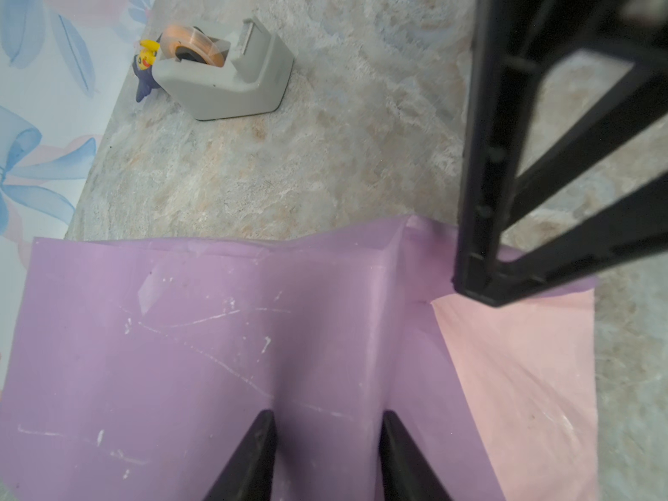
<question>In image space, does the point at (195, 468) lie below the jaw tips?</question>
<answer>yes</answer>
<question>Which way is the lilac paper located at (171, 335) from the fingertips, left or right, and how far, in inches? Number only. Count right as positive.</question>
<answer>-2.6</answer>
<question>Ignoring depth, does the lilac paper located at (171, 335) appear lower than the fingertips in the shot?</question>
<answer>no</answer>
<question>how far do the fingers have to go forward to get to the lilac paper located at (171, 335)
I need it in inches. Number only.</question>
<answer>1.4</answer>
